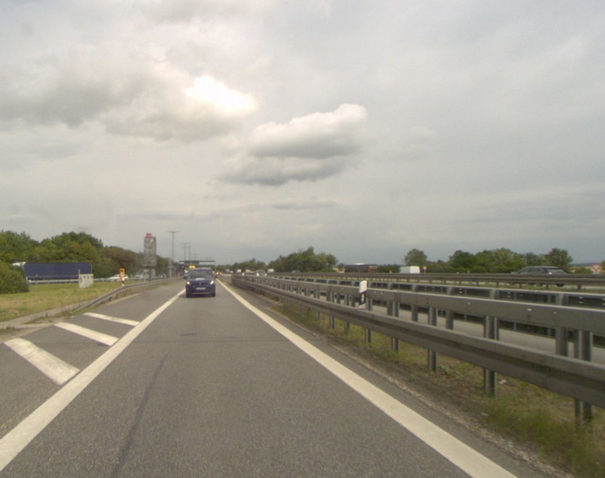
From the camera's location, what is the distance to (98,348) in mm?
8804

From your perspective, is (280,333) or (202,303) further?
(202,303)

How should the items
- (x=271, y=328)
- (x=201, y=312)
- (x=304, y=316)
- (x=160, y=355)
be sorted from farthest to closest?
(x=201, y=312) > (x=304, y=316) > (x=271, y=328) > (x=160, y=355)

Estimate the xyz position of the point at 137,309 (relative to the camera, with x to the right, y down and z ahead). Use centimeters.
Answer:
(-741, 310, 1830)

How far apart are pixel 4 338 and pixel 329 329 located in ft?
29.0

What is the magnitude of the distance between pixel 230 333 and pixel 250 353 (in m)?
2.74

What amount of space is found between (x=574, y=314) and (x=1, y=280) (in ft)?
146

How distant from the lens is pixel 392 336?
7.51 m

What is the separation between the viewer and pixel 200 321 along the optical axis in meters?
14.0

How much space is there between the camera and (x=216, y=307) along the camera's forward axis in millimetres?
18786

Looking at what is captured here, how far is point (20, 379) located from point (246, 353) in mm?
4195

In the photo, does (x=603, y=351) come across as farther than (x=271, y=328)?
No

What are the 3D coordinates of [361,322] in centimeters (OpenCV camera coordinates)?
(98, 158, 867)

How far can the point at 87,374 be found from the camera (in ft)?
21.3

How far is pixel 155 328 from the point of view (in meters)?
12.2

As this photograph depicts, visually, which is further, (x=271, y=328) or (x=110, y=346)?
(x=271, y=328)

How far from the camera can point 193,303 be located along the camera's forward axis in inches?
854

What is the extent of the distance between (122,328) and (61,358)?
4.32 m

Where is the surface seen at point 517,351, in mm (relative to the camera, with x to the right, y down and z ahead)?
(3905, 2203, 9560)

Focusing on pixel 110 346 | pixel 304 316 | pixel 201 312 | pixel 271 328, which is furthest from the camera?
pixel 201 312

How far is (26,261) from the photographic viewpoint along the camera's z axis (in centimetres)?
6674

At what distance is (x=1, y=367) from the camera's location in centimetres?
683

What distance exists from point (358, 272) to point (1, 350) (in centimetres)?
4933
